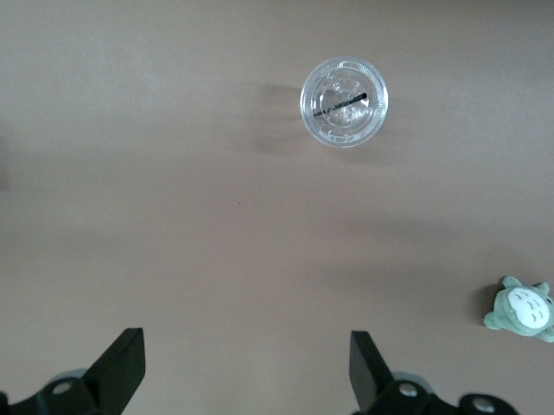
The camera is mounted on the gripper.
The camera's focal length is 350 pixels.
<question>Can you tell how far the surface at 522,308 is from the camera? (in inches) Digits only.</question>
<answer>21.2</answer>
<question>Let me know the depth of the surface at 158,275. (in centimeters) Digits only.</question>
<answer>58.9</answer>
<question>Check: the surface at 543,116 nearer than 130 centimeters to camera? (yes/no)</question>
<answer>Yes.</answer>
